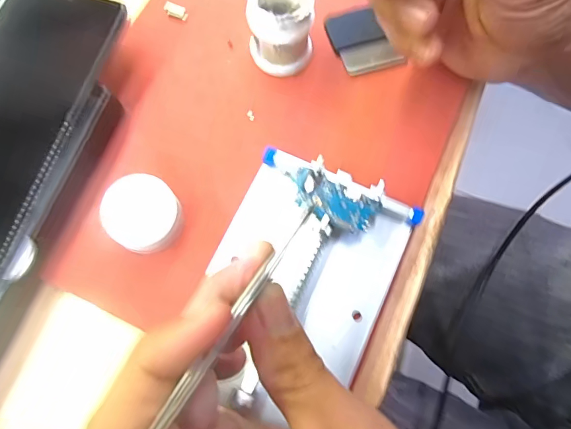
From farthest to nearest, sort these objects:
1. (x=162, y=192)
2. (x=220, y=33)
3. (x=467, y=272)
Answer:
(x=467, y=272)
(x=220, y=33)
(x=162, y=192)

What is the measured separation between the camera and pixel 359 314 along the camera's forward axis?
19.4 cm

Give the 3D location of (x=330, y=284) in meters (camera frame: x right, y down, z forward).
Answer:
(0.021, 0.033, 0.197)

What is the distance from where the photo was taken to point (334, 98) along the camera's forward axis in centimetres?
22.9

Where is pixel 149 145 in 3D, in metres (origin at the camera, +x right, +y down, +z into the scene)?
(-0.071, -0.036, 0.217)

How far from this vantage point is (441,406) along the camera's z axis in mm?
335

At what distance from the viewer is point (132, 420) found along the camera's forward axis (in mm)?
103

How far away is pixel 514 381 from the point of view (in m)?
0.349

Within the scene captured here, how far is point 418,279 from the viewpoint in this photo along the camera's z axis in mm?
208

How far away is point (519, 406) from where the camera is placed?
364 mm

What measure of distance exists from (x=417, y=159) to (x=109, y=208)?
0.508 feet

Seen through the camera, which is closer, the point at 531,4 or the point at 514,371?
the point at 531,4

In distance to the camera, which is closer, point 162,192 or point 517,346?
point 162,192

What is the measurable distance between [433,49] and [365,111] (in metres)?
0.050

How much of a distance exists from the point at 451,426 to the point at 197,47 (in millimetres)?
321

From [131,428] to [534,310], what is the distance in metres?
0.324

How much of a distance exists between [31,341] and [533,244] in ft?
1.161

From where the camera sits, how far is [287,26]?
0.664 ft

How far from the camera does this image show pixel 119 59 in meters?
0.231

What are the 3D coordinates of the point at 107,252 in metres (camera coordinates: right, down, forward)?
(-0.087, 0.019, 0.203)

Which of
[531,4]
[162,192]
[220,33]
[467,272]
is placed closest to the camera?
[531,4]

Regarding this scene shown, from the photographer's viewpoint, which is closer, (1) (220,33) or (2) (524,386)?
(1) (220,33)

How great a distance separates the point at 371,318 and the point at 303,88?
0.130 m
